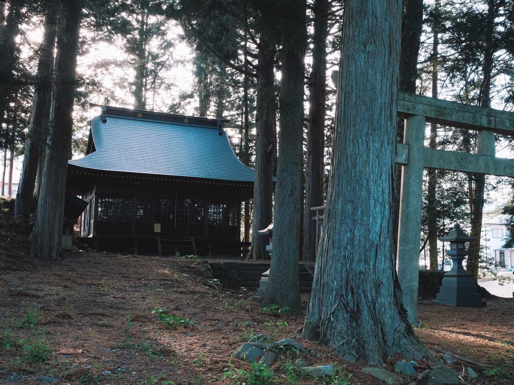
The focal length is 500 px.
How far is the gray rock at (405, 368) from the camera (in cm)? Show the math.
Endpoints: (394, 367), (416, 372)
Physical size ≈ 19.5 cm
Size in the image = √((416 - 394)² + (372 - 367)²) = 23 px
Distance = focal length · physical size / size in the image = 500 · 19.5 / 23 = 423.9 cm
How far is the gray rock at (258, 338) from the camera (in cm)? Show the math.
Endpoints: (248, 340), (268, 340)
Physical size ≈ 19.3 cm
Size in the image = 268 - 248 = 20 px
Distance = focal length · physical size / size in the image = 500 · 19.3 / 20 = 482.5 cm
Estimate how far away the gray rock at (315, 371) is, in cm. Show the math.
Endpoints: (301, 371), (335, 370)
Physical size ≈ 26.8 cm
Size in the image = √((335 - 301)² + (371 - 370)²) = 34 px
Distance = focal length · physical size / size in the image = 500 · 26.8 / 34 = 394.1 cm
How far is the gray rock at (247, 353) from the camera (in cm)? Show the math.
Endpoints: (232, 353), (262, 352)
Physical size ≈ 25.2 cm
Size in the image = √((262 - 232)² + (353 - 352)²) = 30 px
Distance = focal length · physical size / size in the image = 500 · 25.2 / 30 = 420.0 cm
